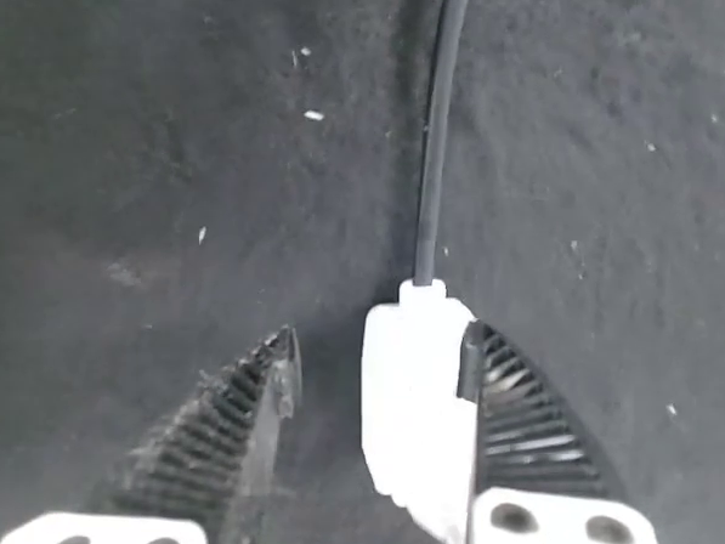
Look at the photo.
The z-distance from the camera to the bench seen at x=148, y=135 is 12.2 centimetres.
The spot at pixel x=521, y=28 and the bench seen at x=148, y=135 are 8.7 centimetres apart.
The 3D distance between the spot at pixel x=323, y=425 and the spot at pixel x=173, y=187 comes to 8.1 centimetres.
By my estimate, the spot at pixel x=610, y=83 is 13.6 centimetres from the camera.
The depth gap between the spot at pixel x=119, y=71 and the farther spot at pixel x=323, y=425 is 4.7 centimetres.
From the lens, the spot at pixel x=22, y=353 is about 13.6 centimetres away.
